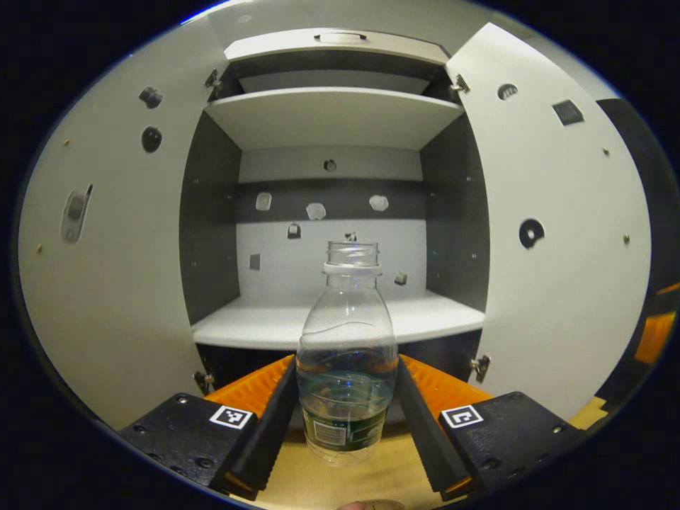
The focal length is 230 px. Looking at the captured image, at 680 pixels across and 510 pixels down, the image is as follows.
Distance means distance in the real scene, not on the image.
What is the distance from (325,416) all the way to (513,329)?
28.3 centimetres

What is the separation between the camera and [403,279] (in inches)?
22.54

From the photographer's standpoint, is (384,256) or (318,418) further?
(384,256)

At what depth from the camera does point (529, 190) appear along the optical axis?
20.3 centimetres

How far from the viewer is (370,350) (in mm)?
104

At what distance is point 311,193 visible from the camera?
541 mm

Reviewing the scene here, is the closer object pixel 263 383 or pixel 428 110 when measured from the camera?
pixel 263 383

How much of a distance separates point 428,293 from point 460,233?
0.656 feet

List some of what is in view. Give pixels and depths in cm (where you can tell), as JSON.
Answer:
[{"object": "wooden tabletop", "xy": [348, 479]}, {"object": "cabinet", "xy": [333, 213], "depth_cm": 54.7}, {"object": "bottle", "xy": [346, 367], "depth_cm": 10.0}]

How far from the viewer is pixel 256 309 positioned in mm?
423

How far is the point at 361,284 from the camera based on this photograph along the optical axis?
0.117m

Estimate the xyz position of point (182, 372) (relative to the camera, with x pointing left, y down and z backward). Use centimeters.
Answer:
(21.4, 17.7, -20.8)

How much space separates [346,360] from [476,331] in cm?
33.0

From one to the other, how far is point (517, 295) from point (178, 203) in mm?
490

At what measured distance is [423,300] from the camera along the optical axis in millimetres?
460

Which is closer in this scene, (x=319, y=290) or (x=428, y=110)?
(x=428, y=110)

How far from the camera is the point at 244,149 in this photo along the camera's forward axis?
1.689 feet

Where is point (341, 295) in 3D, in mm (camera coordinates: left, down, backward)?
(-1, 24, -117)
